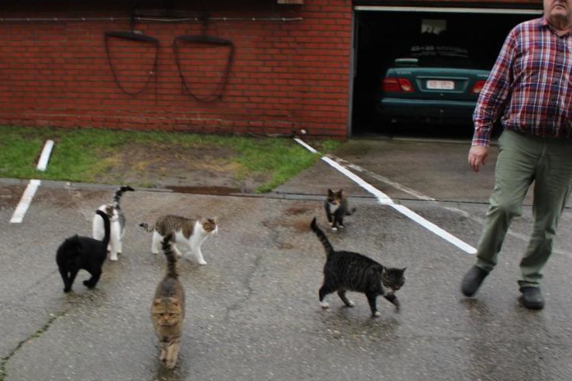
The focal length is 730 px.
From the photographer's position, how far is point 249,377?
4016 millimetres

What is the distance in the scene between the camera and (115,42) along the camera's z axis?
460 inches

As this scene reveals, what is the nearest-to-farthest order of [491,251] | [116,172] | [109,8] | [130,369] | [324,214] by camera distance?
[130,369]
[491,251]
[324,214]
[116,172]
[109,8]

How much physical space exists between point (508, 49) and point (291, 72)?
661 centimetres

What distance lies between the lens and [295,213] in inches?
304

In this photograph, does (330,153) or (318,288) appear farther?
(330,153)

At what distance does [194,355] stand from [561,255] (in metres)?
3.72

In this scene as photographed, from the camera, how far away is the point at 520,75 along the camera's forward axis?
16.4ft

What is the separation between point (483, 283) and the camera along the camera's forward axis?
5.72 m

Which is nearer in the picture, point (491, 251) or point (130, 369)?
point (130, 369)

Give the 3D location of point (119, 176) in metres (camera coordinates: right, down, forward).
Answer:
(-2.11, -0.17, 9.06)

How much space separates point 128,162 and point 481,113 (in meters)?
5.73

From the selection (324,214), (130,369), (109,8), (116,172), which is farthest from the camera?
(109,8)

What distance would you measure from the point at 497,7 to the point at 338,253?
747 cm

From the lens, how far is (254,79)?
1152 centimetres

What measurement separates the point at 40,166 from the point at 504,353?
679 cm

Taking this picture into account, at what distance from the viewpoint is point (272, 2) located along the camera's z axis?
11.3 m

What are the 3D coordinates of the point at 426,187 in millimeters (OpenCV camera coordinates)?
(1663, -44, 8920)

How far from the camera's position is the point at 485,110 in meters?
5.17

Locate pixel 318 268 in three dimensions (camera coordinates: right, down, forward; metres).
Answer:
(0.26, 0.63, 5.99)

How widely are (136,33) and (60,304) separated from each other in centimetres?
752

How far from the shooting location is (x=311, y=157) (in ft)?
33.4

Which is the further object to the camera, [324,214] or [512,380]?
[324,214]
